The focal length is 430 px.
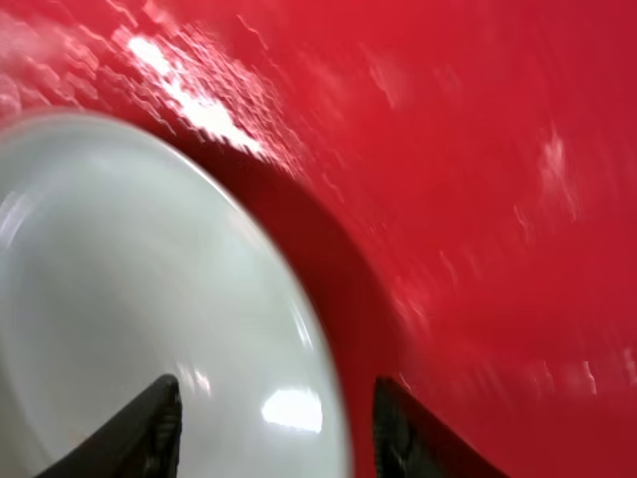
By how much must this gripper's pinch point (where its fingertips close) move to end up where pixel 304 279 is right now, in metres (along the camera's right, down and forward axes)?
(0.005, -0.023, 0.032)

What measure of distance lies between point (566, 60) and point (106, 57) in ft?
0.435

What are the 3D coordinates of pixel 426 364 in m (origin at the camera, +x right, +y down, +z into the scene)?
(0.029, 0.034, 0.118)

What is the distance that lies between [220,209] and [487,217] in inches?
2.87

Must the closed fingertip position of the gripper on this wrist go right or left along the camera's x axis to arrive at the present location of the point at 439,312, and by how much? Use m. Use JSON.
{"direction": "right", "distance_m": 0.041}

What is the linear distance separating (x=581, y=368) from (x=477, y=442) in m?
0.033

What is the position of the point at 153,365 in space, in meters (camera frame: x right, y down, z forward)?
(-0.059, 0.045, 0.148)

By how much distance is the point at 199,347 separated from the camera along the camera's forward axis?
0.140 meters

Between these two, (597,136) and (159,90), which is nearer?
(597,136)

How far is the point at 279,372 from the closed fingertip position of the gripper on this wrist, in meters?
0.037

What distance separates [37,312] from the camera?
168 mm

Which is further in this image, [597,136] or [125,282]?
[125,282]

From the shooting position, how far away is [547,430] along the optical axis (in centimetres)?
11.1

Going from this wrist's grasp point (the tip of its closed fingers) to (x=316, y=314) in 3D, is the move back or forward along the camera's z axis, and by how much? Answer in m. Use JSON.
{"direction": "forward", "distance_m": 0.032}

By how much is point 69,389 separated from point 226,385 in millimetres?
79

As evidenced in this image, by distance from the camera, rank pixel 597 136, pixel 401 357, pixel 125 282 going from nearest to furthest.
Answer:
1. pixel 597 136
2. pixel 401 357
3. pixel 125 282

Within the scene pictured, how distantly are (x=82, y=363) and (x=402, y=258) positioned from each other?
13.2cm

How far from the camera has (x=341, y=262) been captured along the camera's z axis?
0.122 m

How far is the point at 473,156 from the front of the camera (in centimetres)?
10.6

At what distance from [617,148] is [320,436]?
0.105 m

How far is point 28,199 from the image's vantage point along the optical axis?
0.510 ft

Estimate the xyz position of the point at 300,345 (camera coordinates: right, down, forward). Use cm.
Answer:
(-0.6, 3.2, 12.7)

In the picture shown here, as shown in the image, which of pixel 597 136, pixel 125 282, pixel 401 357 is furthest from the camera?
pixel 125 282

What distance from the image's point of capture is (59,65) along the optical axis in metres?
0.145

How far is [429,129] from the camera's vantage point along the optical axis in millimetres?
109

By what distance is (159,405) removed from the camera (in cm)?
7.6

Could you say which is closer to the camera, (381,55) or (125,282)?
(381,55)
